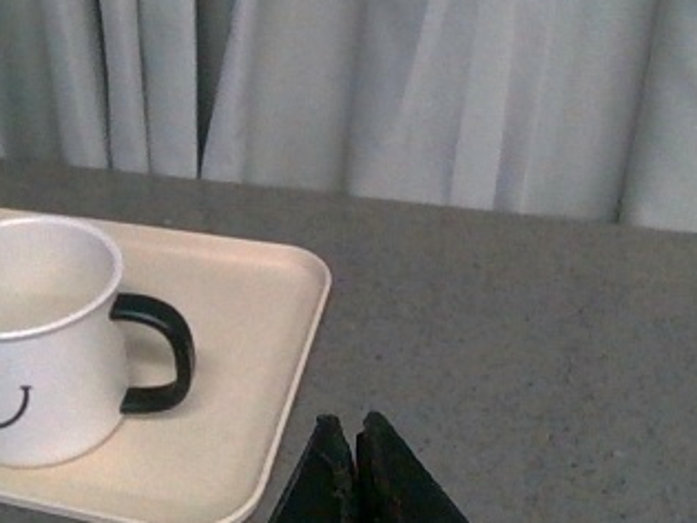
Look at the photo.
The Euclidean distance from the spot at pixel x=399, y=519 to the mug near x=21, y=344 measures 30.2 centimeters.
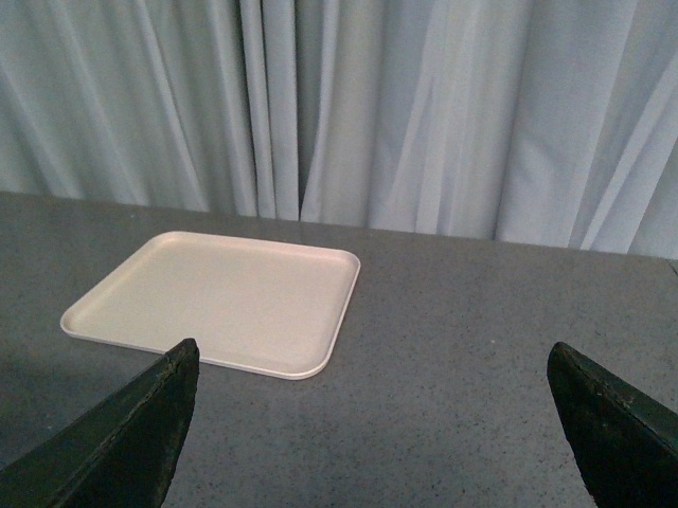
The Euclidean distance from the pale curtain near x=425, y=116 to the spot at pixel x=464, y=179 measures 11.3 centimeters.
